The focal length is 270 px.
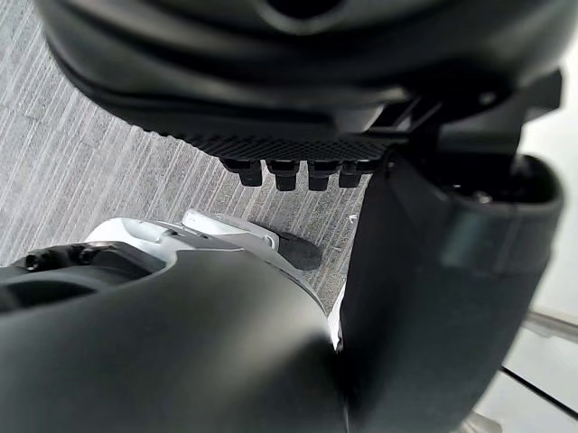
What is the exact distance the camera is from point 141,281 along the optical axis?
8.2 cm

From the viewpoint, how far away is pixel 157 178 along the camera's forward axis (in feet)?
1.953

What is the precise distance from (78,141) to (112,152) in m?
0.082

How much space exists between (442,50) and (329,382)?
81 mm

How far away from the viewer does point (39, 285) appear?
0.310ft

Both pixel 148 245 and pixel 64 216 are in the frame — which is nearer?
pixel 148 245

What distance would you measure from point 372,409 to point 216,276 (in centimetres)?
6.1

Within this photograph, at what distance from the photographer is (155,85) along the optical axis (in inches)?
1.83

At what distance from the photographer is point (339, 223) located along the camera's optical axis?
60.0cm

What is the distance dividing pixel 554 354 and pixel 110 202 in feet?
2.384

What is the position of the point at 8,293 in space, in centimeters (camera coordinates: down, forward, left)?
(2.2, 9.0, 10.0)

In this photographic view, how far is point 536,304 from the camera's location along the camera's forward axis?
6.11 inches

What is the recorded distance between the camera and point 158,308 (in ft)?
0.238

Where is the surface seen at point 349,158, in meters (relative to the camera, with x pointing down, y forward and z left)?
(-0.021, 0.080, -0.015)

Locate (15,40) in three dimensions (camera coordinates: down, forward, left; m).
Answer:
(-0.441, 0.593, 0.664)

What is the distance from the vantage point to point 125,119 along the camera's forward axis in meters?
0.057

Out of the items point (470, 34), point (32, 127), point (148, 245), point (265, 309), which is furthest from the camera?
point (32, 127)

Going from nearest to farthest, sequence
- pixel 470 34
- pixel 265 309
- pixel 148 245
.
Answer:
pixel 470 34 → pixel 265 309 → pixel 148 245

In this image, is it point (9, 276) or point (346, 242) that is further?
point (346, 242)

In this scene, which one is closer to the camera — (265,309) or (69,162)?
(265,309)

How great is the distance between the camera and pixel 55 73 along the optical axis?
1.947ft

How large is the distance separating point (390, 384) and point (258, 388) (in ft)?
0.101
